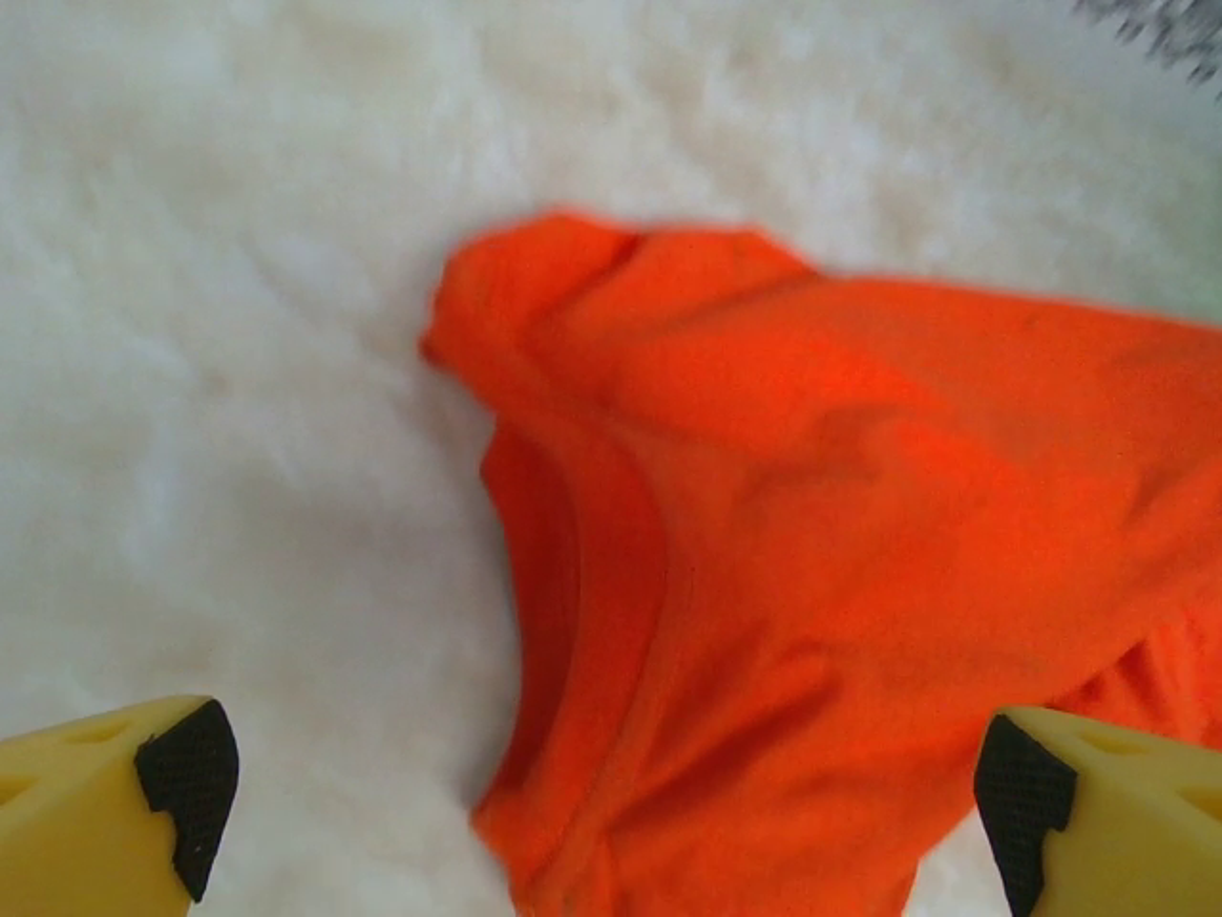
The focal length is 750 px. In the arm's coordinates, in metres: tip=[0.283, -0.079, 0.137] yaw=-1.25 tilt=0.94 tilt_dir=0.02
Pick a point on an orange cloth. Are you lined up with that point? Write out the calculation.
Orange cloth: pixel (825, 516)
Where the gripper would land if lowered straight down: (421, 773)
Gap right in the picture ≈ 0.103 m
Gap up in the picture ≈ 0.071 m
Picture right, in the arm's axes = (cos(yaw), sin(yaw)) = (cos(-1.25), sin(-1.25)) = (0.315, -0.949)
Picture up, in the arm's axes = (-sin(yaw), cos(yaw)) = (0.949, 0.315)
Move = gap right × picture right + gap up × picture up = 0.103 × (0.315, -0.949) + 0.071 × (0.949, 0.315) = (0.100, -0.075) m
Goal = tip + move = (0.283, -0.079) + (0.100, -0.075) = (0.383, -0.154) m
Distance to move = √(0.100² + (-0.075)²) = 0.125 m
Lined up (within 0.02 m)? 0.125 ≥ 0.02, so no
